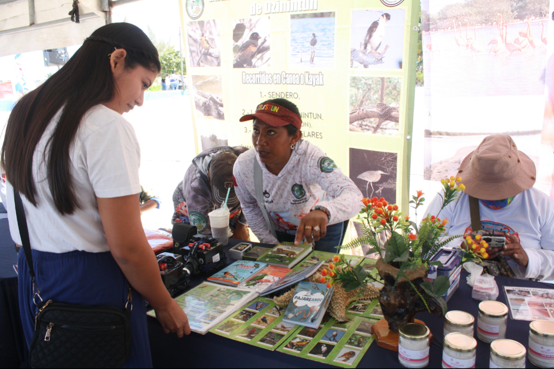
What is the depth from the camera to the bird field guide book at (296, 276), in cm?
135.3
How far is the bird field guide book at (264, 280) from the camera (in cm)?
150.7
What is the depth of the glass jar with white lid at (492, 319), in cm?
101.8
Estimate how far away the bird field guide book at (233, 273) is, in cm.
157.0
